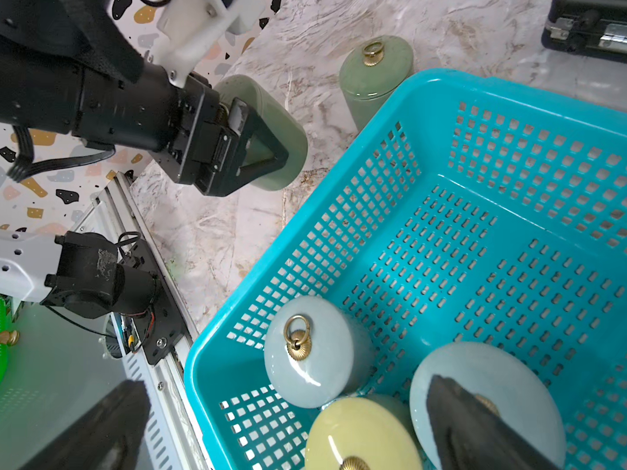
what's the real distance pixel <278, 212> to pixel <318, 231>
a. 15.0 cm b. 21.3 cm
a
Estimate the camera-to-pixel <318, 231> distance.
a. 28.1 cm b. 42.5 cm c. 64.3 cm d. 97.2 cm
a
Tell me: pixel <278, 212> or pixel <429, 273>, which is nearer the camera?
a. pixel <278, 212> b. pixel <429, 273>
b
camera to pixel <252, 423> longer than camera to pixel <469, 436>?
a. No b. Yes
b
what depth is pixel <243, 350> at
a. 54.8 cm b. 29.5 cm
b
